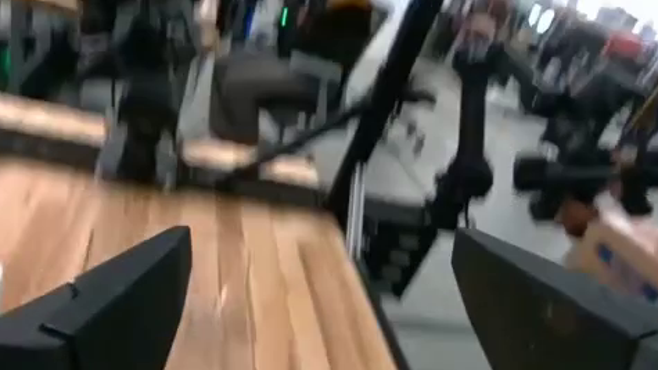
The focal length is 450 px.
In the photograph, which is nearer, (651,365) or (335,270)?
(651,365)

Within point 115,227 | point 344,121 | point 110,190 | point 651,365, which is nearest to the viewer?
point 651,365

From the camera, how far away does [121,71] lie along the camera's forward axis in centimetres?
44.7

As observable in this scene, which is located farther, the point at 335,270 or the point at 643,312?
the point at 335,270

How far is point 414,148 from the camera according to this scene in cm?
371.4

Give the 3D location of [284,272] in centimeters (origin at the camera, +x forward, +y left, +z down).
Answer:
(66.7, 6.7, 12.9)

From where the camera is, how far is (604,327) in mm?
67

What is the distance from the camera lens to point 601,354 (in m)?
0.067

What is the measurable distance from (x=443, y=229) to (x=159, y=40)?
694 mm

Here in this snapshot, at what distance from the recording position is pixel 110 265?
0.259 feet

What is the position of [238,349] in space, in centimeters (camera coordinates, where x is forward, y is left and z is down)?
(52.0, 10.6, 19.2)

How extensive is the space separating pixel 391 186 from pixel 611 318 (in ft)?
9.671

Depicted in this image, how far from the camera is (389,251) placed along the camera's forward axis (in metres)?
0.920

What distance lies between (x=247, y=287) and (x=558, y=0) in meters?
4.626

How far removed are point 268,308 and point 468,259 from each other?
522 millimetres

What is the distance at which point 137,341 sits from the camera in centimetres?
7.5

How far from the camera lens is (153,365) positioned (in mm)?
82

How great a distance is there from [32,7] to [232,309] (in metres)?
1.398

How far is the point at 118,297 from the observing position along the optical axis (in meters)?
0.067

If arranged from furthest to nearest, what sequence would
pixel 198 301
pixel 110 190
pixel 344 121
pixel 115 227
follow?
pixel 344 121 > pixel 110 190 > pixel 115 227 > pixel 198 301

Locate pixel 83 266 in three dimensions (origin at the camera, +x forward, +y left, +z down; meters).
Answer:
(0.530, 0.303, 0.101)

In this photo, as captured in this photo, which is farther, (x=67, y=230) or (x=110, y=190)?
(x=110, y=190)

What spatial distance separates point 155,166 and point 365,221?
0.397 metres
